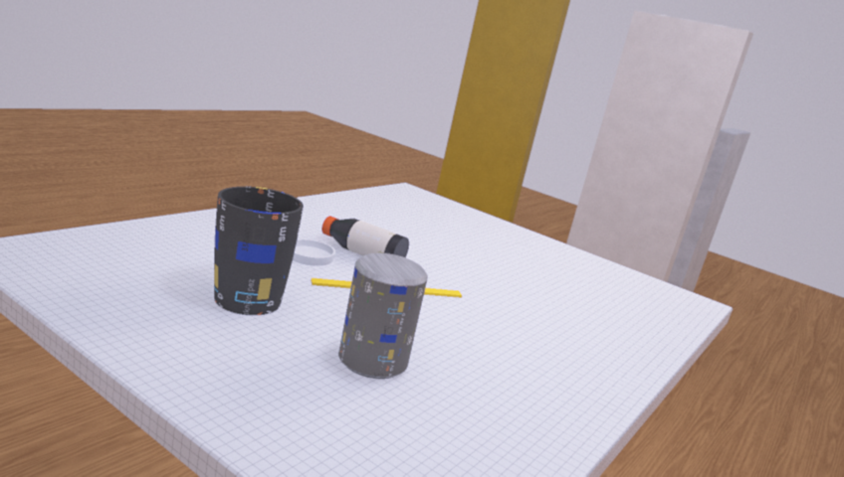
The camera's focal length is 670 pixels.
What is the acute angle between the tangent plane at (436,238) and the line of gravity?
90 deg
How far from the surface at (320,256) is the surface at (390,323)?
12.6 inches
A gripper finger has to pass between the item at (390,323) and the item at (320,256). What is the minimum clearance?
8.3 inches
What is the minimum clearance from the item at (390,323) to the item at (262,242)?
3.7 inches
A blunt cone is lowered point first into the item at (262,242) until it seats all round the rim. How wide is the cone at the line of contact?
3.4 inches
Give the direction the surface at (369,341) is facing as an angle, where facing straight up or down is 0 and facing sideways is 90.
90 deg
